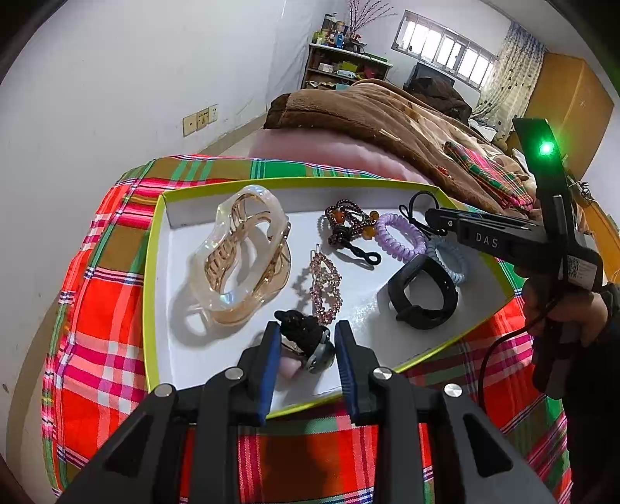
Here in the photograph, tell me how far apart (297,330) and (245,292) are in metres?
0.032

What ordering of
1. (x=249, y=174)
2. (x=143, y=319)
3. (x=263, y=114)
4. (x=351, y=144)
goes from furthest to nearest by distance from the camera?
1. (x=263, y=114)
2. (x=351, y=144)
3. (x=249, y=174)
4. (x=143, y=319)

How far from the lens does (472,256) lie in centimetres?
20.0

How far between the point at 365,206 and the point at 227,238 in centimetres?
14.3

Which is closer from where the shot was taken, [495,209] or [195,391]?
[195,391]

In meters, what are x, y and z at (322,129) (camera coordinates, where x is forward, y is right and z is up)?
(0.349, 0.026, 0.228)

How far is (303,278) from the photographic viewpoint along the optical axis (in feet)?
0.526

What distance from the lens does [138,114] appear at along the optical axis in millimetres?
526

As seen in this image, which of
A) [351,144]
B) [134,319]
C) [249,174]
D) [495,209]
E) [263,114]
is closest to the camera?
[134,319]

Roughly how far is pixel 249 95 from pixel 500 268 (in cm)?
146.6

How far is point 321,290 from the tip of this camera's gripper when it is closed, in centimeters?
2.9

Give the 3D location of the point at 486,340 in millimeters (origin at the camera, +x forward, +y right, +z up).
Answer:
(159, 158, -65)

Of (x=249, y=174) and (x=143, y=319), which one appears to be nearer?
(x=143, y=319)

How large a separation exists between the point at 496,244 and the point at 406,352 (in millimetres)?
95

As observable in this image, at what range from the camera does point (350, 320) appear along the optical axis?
0.148m

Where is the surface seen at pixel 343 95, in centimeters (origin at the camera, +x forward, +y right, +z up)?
(40.4, 7.7, 35.9)

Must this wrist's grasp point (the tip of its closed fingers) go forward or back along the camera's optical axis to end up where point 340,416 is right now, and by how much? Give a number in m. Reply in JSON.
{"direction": "back", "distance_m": 0.019}

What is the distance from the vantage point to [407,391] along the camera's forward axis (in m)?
0.065

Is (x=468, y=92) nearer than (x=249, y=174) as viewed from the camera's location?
No

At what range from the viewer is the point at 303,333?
11.7 cm

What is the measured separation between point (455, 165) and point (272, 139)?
1.507 ft

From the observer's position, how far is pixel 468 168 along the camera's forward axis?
0.527 m

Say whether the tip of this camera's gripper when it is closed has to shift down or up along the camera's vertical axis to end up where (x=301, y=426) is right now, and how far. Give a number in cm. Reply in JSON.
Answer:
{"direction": "down", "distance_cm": 4.9}

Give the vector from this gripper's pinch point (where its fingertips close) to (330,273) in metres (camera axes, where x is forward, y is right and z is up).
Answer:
(0.029, 0.016, 0.030)

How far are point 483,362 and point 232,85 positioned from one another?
137.2 centimetres

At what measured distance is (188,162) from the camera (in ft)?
0.714

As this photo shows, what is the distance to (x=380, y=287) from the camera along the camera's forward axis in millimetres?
168
